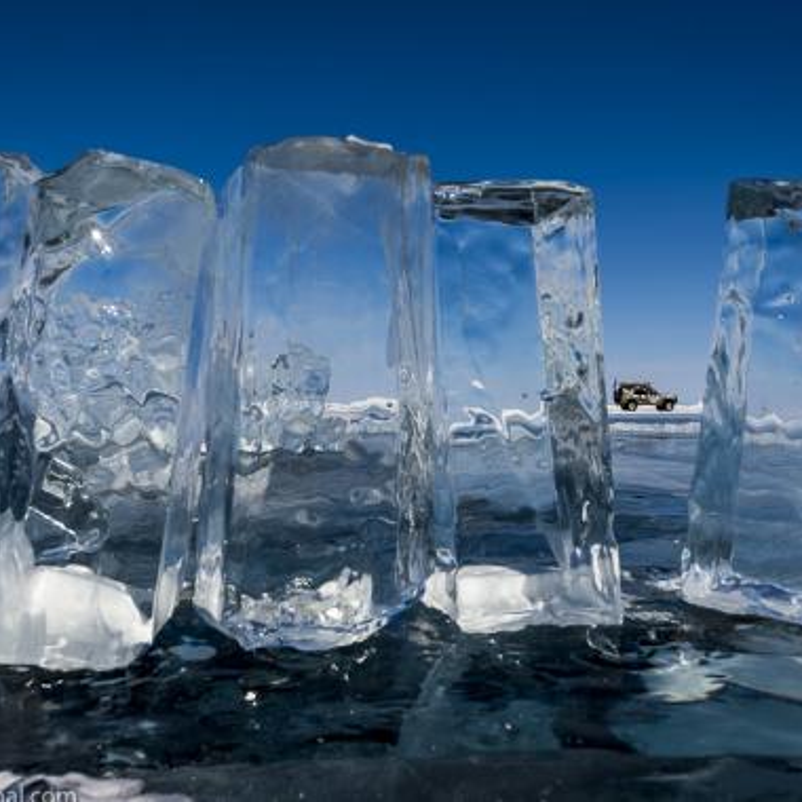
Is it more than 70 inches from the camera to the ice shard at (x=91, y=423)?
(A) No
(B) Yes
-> A
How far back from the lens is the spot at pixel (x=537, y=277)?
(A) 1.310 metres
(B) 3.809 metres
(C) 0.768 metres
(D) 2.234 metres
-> A
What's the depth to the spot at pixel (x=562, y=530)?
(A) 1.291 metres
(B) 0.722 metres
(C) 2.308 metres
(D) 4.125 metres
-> A
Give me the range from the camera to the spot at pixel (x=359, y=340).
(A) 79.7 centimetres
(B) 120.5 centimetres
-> B
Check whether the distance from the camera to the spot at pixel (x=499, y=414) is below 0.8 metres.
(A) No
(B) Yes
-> A
